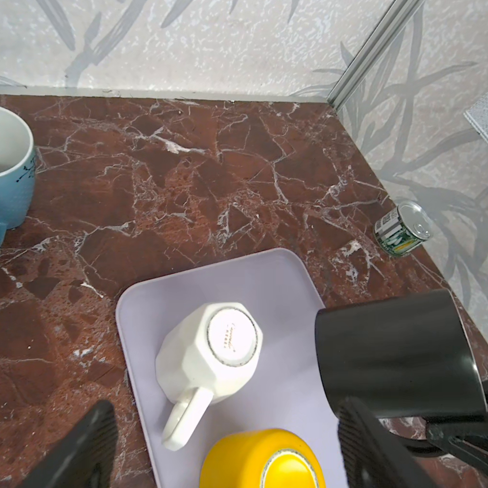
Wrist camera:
- Suppose someone nudged the black mug at <394, 355> farther from the gripper. In the camera's view, would it shift left or right?
(A) right
(B) left
- A
- If the photo is rotated 180 degrees, on which side of the black mug at <394, 355> does the white mug at <208, 351> appear, left or right?
(A) right
(B) left
- A
